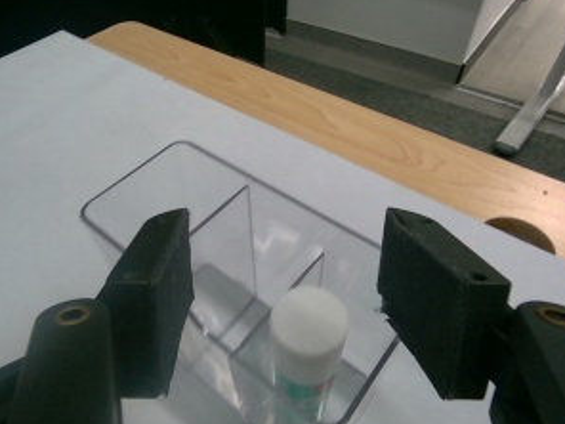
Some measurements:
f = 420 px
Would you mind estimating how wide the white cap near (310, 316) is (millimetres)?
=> about 24 millimetres
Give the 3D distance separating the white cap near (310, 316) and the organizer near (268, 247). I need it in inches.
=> about 2.9 inches
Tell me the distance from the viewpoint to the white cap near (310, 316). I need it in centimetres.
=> about 13.5 centimetres
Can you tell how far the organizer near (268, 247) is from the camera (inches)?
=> about 8.1 inches
